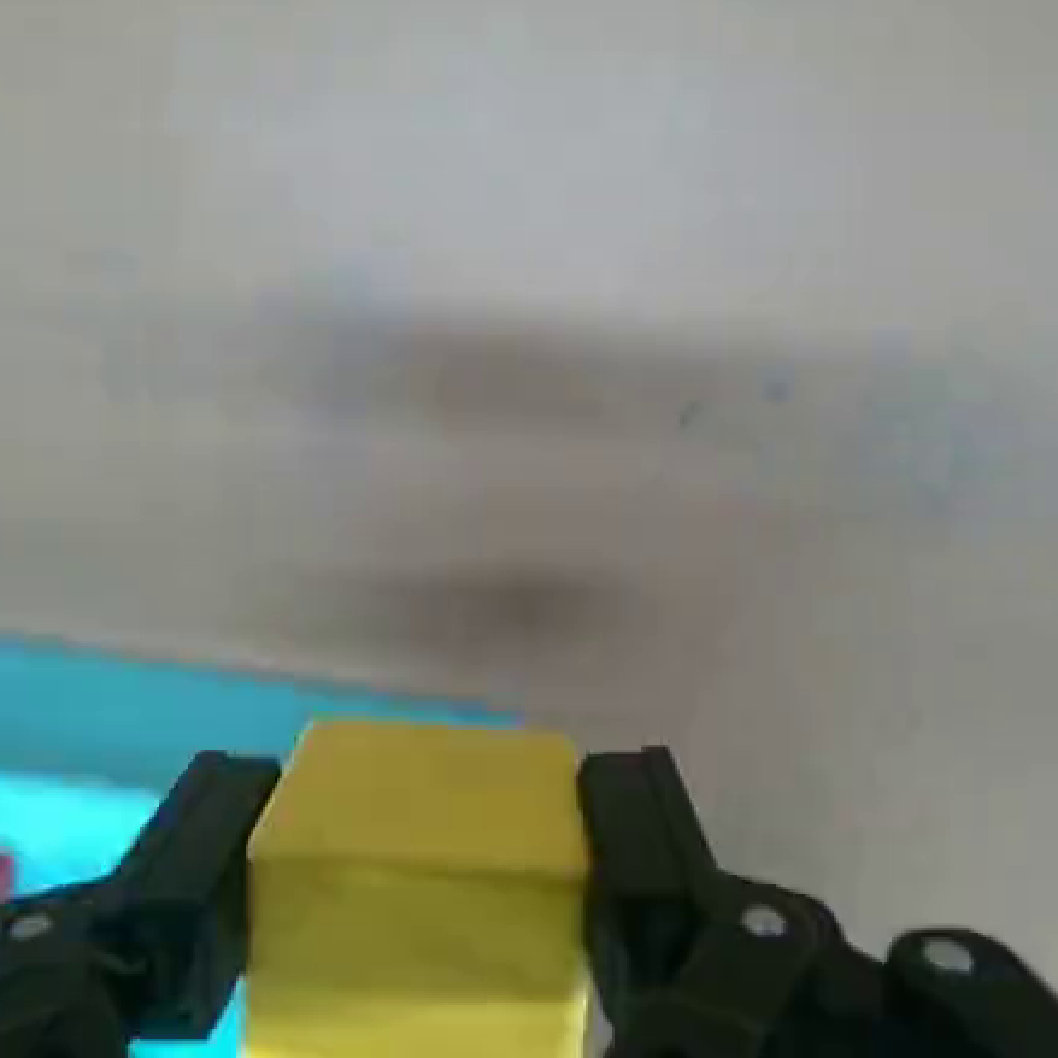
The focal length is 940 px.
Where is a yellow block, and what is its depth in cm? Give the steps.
Location: (420, 859)
Opposite edges: (251, 889), (582, 889)
Apparent span = 582 - 251 = 331 px
Actual span ≈ 4.1 cm
Distance from the camera = focal length * actual span / apparent span = 940 * 4.1 / 331 = 11.6 cm
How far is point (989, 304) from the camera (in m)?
0.314
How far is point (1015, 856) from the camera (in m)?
0.367
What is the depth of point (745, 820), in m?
0.366
